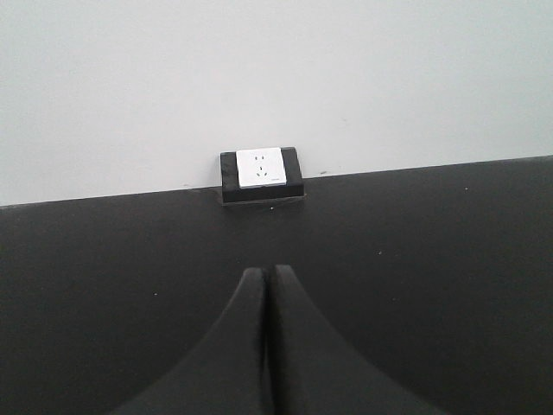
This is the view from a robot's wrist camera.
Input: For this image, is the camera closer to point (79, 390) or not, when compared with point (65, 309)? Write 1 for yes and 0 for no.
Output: 1
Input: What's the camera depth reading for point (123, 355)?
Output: 16.3 inches
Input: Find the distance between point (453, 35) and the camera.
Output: 30.2 inches
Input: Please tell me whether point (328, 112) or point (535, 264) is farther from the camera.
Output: point (328, 112)
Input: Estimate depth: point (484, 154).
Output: 34.1 inches
